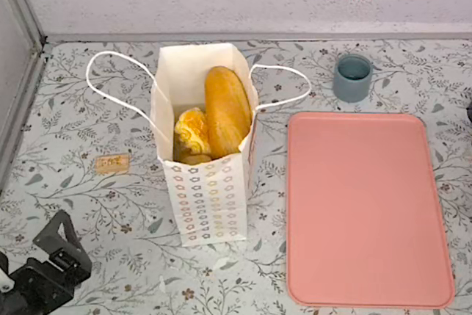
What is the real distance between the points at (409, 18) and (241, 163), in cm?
68.1
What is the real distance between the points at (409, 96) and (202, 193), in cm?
54.7
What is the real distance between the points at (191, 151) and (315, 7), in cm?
52.4
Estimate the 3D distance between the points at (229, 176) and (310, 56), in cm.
51.0
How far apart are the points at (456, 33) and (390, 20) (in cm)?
16.4
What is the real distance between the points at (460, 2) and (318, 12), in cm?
32.0
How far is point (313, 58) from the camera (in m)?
1.203
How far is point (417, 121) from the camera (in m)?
1.079
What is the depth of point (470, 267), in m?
0.904
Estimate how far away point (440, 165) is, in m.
1.031
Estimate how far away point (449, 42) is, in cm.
124.3
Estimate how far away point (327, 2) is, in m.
1.227
